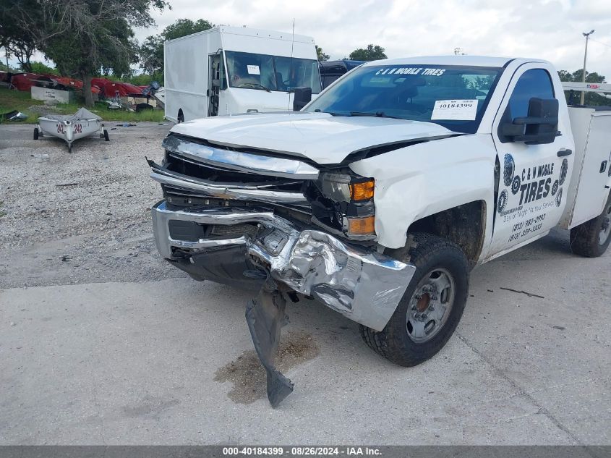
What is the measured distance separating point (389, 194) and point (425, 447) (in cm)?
136

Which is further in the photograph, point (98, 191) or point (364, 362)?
point (98, 191)

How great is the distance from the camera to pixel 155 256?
563cm

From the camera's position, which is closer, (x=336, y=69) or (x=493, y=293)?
(x=493, y=293)

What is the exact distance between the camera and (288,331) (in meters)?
4.14

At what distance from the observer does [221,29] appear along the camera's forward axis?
41.1 feet

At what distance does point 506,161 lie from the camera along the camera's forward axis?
4.08 meters

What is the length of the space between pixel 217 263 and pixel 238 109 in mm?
8681

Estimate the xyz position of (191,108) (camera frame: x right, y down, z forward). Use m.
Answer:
(-3.16, -3.34, 15.52)

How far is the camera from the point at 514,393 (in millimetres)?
3422

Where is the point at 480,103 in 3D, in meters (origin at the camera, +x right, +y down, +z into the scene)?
(1.33, -0.95, 4.25)

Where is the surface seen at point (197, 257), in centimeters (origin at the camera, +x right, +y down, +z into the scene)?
(-71, 19, 371)

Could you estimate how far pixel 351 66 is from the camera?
55.0ft

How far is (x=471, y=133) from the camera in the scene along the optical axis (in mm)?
4047

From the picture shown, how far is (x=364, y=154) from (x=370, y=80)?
2091 millimetres

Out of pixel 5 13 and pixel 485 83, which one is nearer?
pixel 485 83

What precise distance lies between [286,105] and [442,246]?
9141mm

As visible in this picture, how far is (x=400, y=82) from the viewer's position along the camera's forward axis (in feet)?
15.7

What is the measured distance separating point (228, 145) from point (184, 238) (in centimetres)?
71

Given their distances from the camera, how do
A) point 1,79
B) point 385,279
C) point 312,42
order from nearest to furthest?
point 385,279 < point 312,42 < point 1,79

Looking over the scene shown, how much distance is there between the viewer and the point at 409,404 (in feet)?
10.7

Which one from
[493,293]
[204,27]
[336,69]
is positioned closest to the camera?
[493,293]

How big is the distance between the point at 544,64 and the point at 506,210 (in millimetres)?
1592
